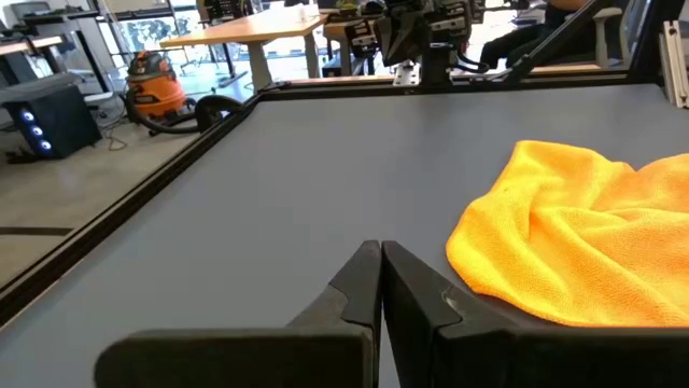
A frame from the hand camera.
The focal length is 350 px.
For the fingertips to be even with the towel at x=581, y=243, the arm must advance 14 centimeters.
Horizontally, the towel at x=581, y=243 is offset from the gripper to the right.
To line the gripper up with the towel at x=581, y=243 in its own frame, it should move 17 centimeters right and 7 centimeters down.
